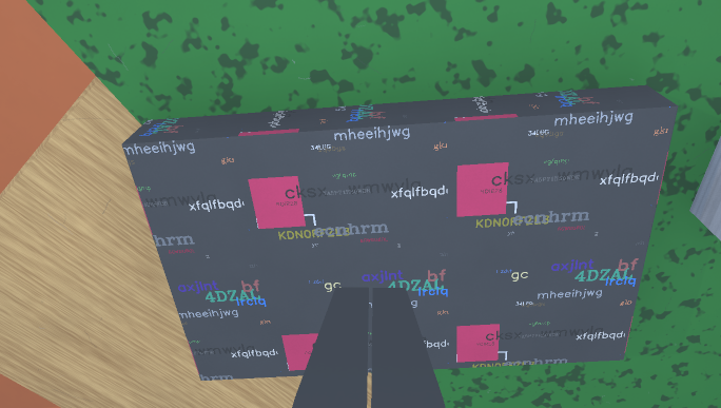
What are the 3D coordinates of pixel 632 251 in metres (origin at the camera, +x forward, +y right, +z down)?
(0.239, 0.125, 0.022)

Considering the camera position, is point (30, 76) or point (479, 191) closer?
point (479, 191)

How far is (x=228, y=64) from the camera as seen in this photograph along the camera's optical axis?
23.4 cm

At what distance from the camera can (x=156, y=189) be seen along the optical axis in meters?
0.231

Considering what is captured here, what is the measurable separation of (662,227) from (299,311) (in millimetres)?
189

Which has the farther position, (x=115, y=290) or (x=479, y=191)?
(x=115, y=290)

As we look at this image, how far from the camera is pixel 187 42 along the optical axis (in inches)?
9.05

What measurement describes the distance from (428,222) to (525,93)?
0.073m

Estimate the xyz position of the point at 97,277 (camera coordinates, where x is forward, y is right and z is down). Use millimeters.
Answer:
(294, -144, 41)

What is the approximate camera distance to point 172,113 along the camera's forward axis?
24.6 cm

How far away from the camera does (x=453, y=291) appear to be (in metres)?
0.253

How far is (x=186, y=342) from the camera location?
31.6 centimetres

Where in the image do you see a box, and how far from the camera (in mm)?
(415, 210), 232 mm

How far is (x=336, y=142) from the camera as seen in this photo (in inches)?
8.57

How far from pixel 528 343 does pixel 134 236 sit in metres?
0.212

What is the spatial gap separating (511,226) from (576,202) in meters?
0.029

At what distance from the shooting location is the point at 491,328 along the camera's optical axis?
264 mm
